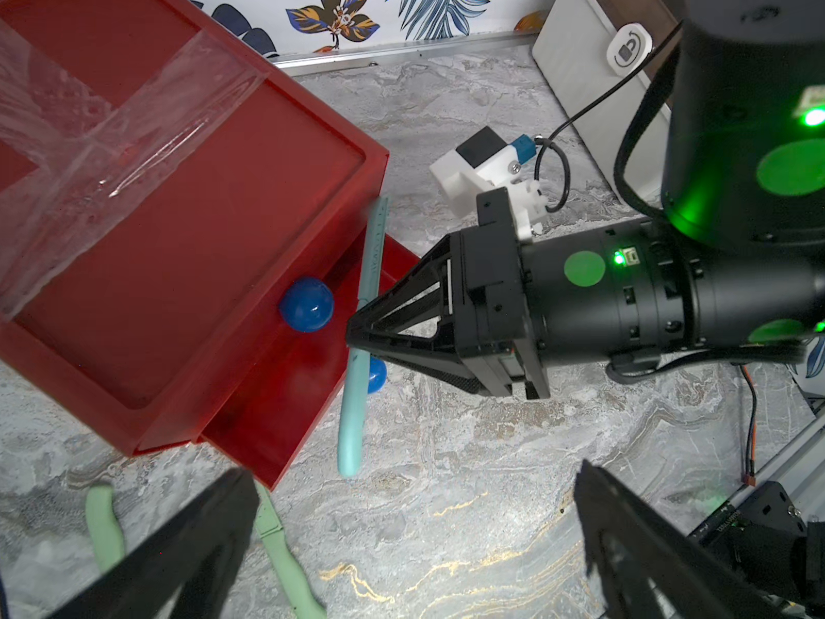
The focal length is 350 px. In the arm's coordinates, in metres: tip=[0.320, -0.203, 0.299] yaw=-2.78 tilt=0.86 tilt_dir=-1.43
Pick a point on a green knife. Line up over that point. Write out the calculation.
Green knife: pixel (269, 530)
Where the gripper would land: (350, 449)
Offset right in the picture ≈ -0.071 m
Offset up in the picture ≈ -0.062 m
Picture right, in the arm's axes = (cos(yaw), sin(yaw)) = (cos(-2.78), sin(-2.78)) = (-0.935, -0.354)
Picture up, in the arm's axes = (-sin(yaw), cos(yaw)) = (0.354, -0.935)
Move = offset right · picture right + offset up · picture up = -0.071 · (-0.935, -0.354) + (-0.062) · (0.354, -0.935) = (0.044, 0.083) m
Target = tip + move = (0.320, -0.203) + (0.044, 0.083) = (0.364, -0.120) m
Length of the move = √(0.044² + 0.083²) = 0.094 m
Already lined up (within 0.02 m)? 0.094 ≥ 0.02, so no
